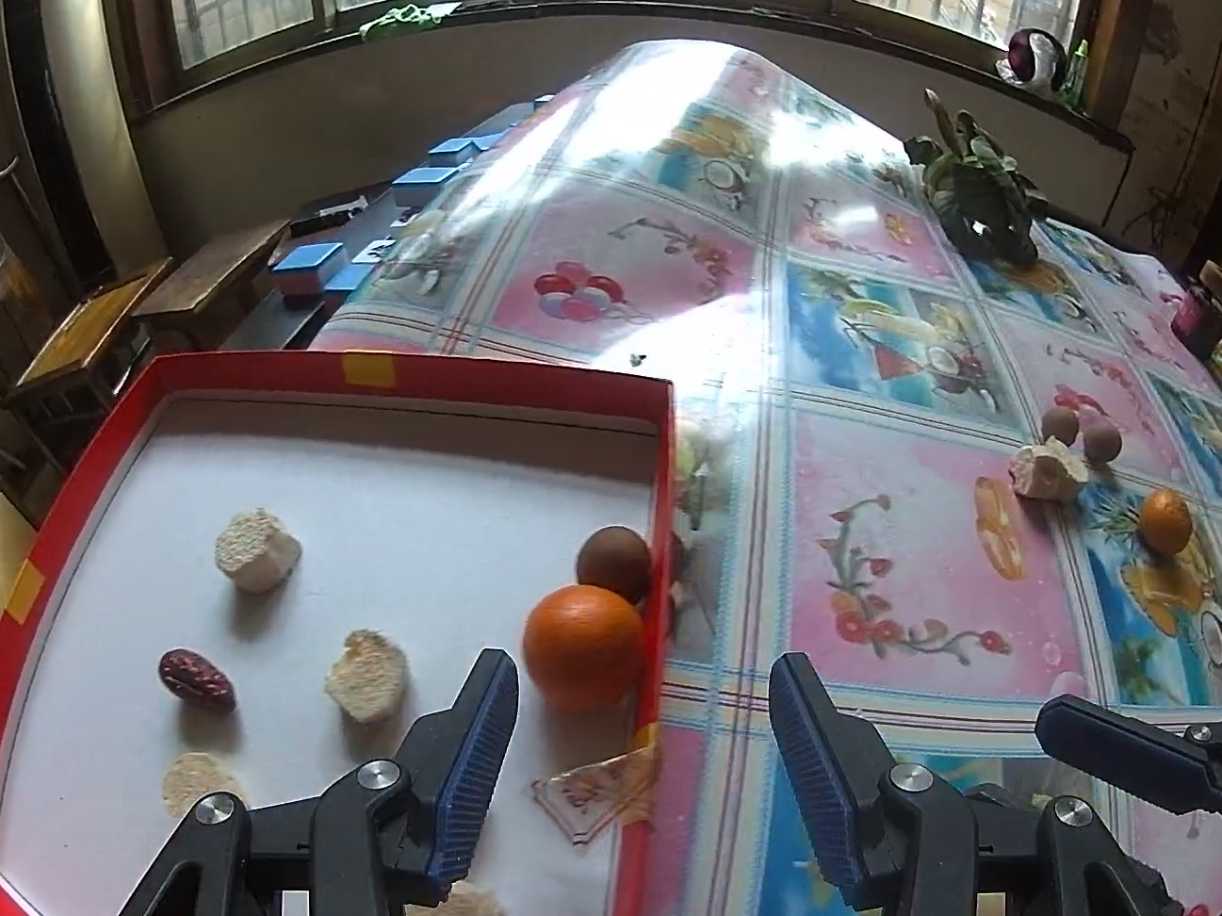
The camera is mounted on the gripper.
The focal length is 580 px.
Query: I'm about to grab the small orange seen at [582, 637]. How wide is it?
Result: About 0.032 m
Query: Estimate how far from the lens the pale spongy chunk seen at [258, 552] is.
Result: About 0.160 m
Query: What is the true 3D distance from the pale spongy chunk seen at [258, 552] to the red-rimmed white tray seen at [441, 493]?
Result: About 0.071 m
